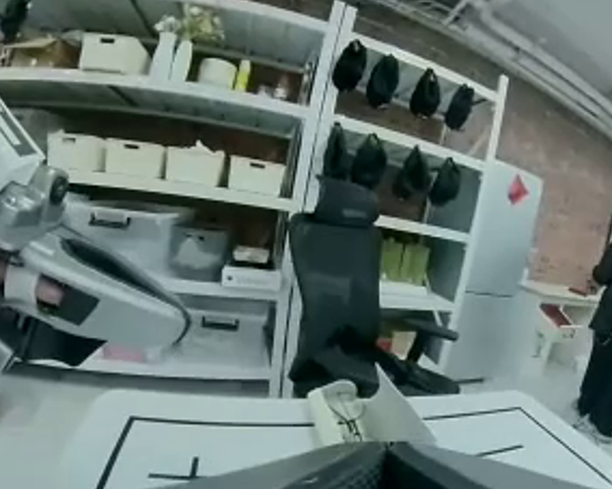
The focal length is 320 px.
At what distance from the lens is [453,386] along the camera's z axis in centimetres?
107.4

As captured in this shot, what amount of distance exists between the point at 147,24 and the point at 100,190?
0.888 meters

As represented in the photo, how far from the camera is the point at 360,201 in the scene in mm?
1257

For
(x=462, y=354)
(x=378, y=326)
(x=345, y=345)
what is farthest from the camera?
(x=462, y=354)

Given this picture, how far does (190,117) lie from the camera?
6.394 ft

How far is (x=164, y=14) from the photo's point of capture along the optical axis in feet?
4.753

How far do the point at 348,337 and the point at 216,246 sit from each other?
741mm

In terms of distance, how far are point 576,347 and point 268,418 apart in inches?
123.53

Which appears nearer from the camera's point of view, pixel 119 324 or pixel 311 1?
pixel 119 324

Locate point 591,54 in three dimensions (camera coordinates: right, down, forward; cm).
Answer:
(232.7, -178.1, 195.3)

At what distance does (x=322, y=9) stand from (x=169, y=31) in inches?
44.40

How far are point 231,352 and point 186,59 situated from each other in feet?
4.567

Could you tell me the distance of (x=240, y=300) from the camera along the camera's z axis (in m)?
1.604

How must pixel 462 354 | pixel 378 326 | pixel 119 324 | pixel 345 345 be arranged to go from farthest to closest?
1. pixel 462 354
2. pixel 378 326
3. pixel 345 345
4. pixel 119 324

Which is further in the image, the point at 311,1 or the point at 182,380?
the point at 311,1

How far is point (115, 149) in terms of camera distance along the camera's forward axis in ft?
4.534

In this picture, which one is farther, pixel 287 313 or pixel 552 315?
pixel 552 315

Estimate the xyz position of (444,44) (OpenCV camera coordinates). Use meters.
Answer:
(0.974, -1.578, 2.170)

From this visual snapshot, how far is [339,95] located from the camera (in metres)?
2.093

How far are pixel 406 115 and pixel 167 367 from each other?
212.3 cm

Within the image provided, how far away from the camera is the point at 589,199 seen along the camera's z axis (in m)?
2.565

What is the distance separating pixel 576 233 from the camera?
258.2cm

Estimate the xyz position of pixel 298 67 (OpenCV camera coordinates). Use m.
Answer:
(-0.084, -1.096, 1.967)
